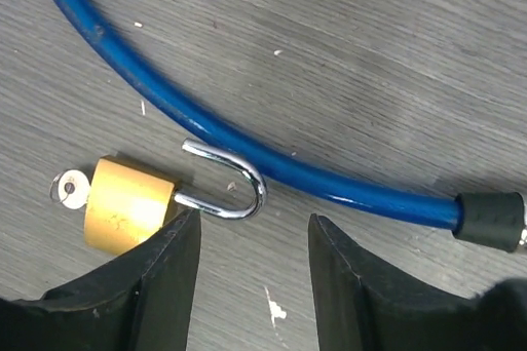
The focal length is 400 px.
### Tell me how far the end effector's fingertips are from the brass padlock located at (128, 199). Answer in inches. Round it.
Something like 3 inches.

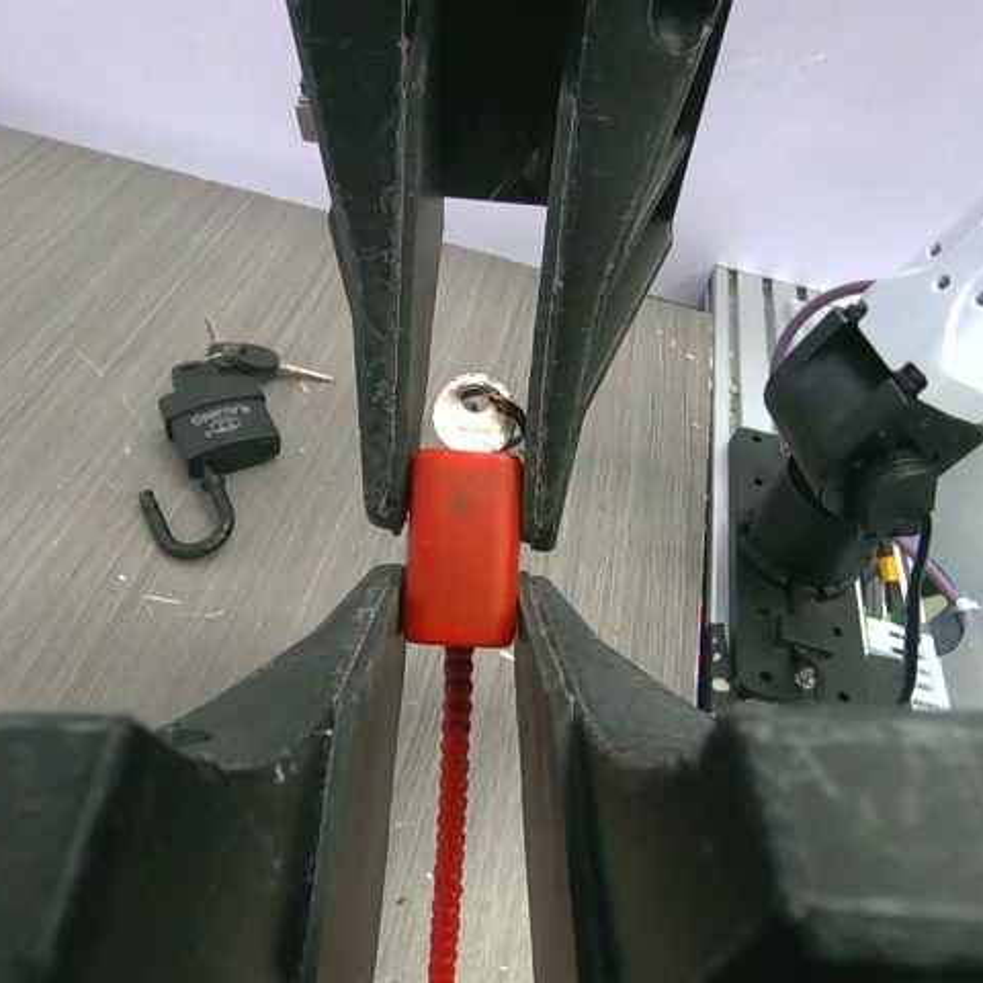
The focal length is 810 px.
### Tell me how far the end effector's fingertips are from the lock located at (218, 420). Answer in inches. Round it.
Something like 13 inches.

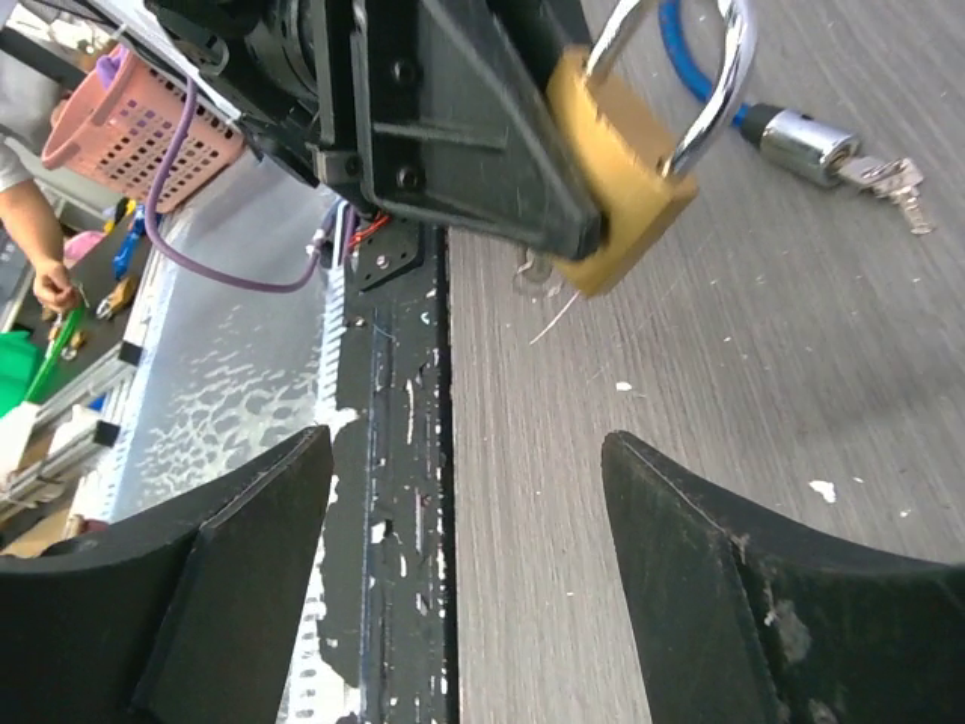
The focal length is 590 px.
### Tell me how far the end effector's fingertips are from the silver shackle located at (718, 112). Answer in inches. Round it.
Something like 4 inches.

